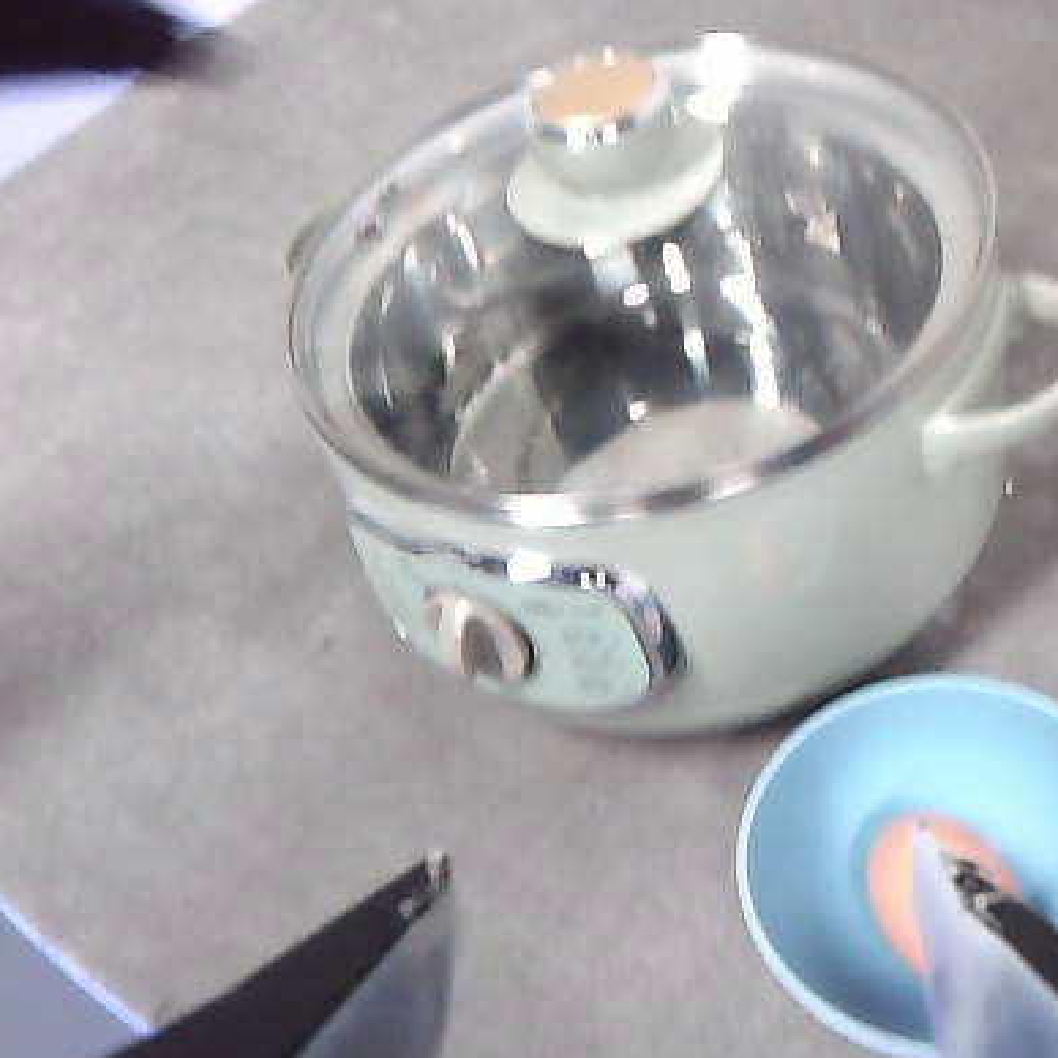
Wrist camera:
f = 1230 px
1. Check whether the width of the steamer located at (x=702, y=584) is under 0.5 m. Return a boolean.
True
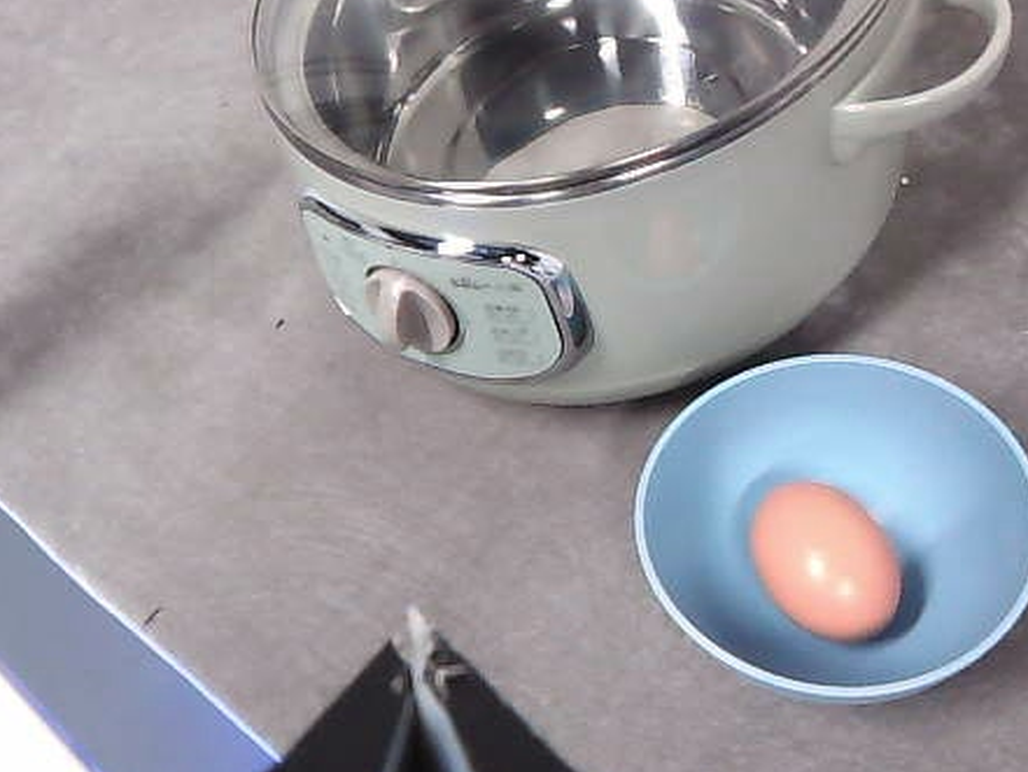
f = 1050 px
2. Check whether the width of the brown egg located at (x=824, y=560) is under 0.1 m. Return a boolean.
True
